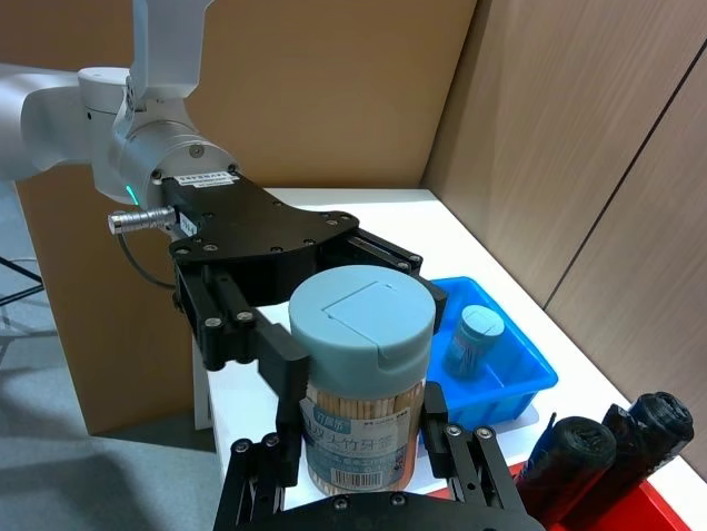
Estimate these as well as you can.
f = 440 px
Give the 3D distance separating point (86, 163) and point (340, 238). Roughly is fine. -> 0.26 m
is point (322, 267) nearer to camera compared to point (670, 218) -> Yes
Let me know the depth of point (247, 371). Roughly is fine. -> 0.47 m
